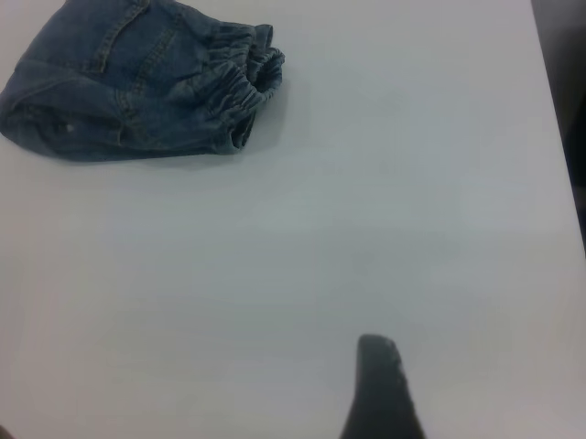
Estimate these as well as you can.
[request] Where along the depth axis is the pants at column 128, row 87, counting from the camera? Answer in cm.
[reply] 52.4 centimetres
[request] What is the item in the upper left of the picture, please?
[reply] A folded blue denim garment
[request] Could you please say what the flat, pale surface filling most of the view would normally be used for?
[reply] It looks like a tabletop, which is normally used for putting things on or working at.
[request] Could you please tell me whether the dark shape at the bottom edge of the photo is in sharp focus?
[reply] No, it looks blurry and out of focus.
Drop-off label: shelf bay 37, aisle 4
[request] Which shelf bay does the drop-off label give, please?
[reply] Shelf bay 37
[request] Pixel column 234, row 69 is how far from the camera? Answer in cm.
[reply] 49.9 centimetres
[request] Pixel column 250, row 418 vs pixel column 444, row 68, which is nearer the lens?
[reply] pixel column 250, row 418
